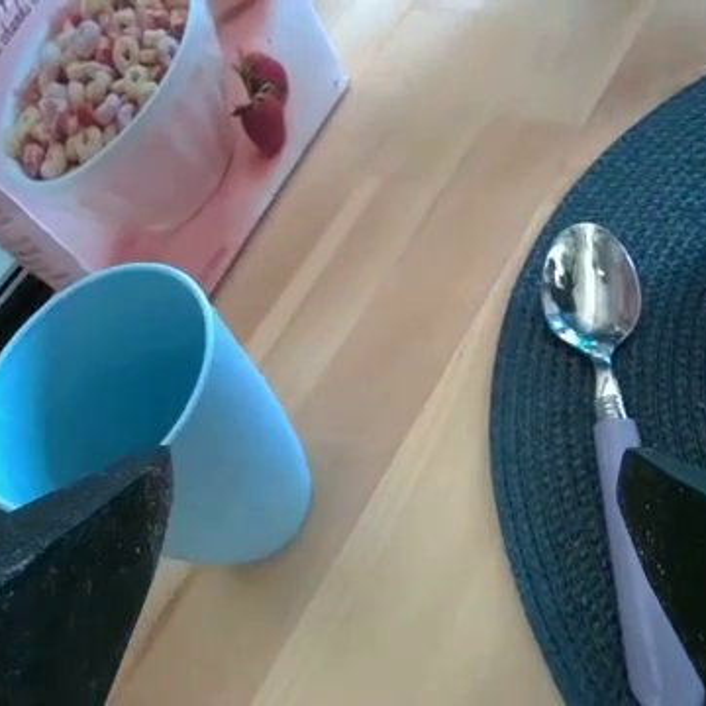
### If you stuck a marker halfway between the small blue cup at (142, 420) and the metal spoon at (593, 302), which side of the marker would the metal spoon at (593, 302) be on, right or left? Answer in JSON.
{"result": "right"}

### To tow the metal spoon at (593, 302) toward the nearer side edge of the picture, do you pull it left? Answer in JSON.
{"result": "no"}

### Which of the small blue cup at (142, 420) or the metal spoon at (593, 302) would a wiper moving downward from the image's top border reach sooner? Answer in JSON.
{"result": "the metal spoon"}

